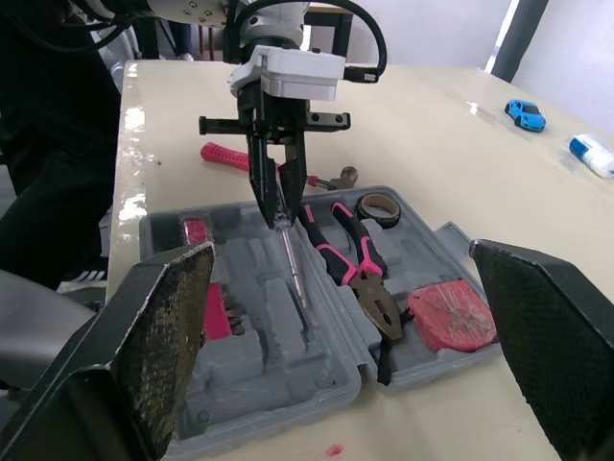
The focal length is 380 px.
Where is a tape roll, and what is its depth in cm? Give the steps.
Pixel: (371, 201)
Opposite edges: (358, 201), (399, 217)
Size in the image = sqrt((399 - 358)**2 + (217 - 201)**2) = 44 px
True size ~ 4.1 cm
Distance = focal length * true size / size in the image = 380 * 4.1 / 44 = 35.4 cm
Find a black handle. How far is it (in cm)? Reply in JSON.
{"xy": [371, 263], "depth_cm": 29.3}
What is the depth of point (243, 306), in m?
0.260
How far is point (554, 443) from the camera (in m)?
0.069
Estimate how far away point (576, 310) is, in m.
0.063
